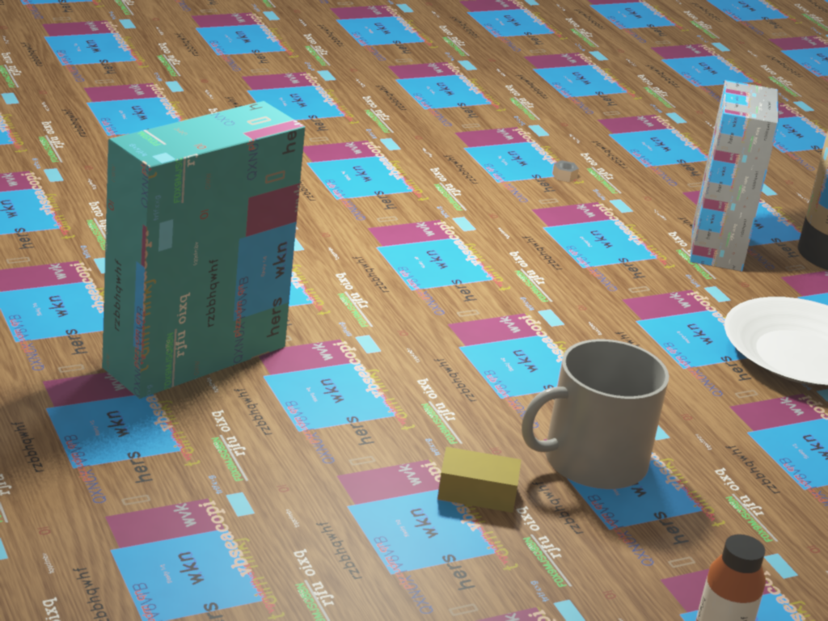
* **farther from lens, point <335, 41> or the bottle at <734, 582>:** point <335, 41>
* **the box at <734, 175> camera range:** 5.9 feet
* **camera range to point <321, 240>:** 5.9 feet
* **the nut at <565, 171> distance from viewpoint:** 6.5 feet
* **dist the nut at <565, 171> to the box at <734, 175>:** 0.8 feet
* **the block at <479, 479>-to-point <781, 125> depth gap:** 2.5 feet
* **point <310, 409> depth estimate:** 5.0 feet
